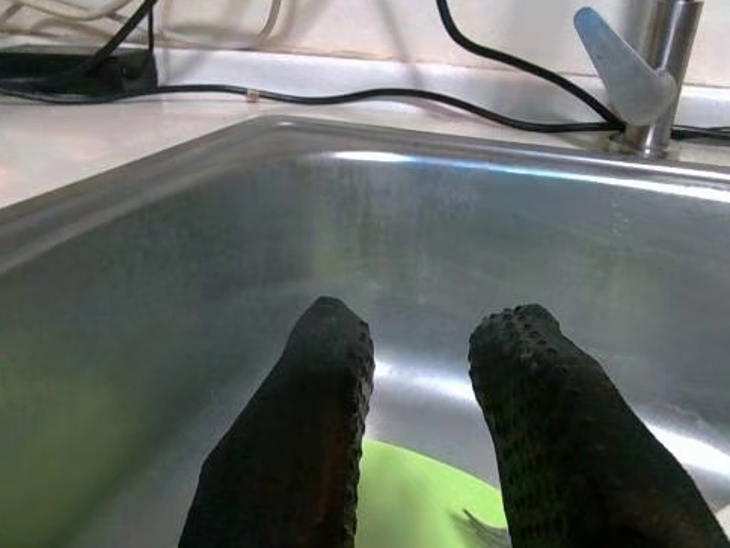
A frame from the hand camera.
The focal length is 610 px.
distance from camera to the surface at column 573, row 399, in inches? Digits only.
2.8
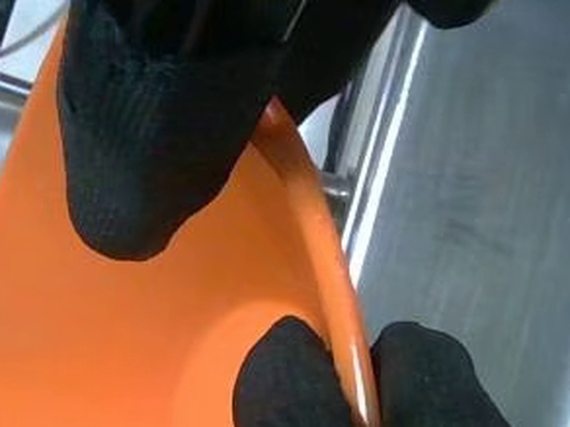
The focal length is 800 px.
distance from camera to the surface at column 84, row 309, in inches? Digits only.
8.7
